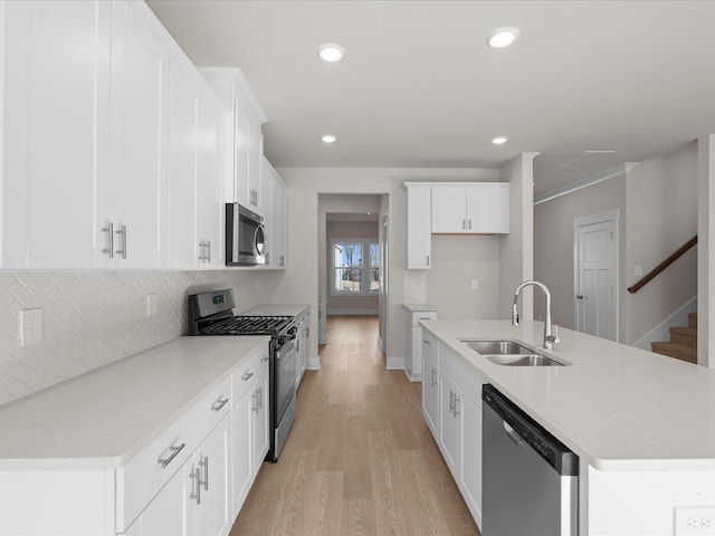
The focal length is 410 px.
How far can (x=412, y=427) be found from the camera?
11.0 ft

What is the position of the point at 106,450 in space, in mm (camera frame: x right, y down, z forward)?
(-619, 451, 1009)

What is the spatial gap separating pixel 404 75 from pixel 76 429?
8.53ft

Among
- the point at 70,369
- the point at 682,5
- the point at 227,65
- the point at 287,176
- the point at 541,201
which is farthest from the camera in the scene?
the point at 541,201

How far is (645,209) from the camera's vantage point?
208 inches

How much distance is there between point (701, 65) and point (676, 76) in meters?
0.15

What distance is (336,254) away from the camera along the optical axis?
1162 cm

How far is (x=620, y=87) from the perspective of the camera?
2965mm

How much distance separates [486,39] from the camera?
2291mm

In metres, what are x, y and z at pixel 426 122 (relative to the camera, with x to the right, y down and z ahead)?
(0.61, -1.29, 3.62)

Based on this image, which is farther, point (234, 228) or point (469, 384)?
point (234, 228)

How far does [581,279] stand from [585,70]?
4.52 m

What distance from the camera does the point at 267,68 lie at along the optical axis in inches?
104

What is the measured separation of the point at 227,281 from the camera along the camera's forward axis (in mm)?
3670

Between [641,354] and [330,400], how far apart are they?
2.75 meters

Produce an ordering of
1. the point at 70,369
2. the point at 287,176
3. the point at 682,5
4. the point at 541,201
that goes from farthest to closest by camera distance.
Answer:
1. the point at 541,201
2. the point at 287,176
3. the point at 682,5
4. the point at 70,369

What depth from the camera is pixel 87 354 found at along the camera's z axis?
1.71 metres

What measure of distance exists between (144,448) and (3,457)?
0.99 ft

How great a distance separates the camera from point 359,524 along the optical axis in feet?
6.90

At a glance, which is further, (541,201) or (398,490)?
(541,201)

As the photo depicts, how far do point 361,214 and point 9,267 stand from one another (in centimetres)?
963

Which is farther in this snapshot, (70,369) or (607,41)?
(607,41)

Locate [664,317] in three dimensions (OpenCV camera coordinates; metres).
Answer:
(3.93, 0.64, 5.23)
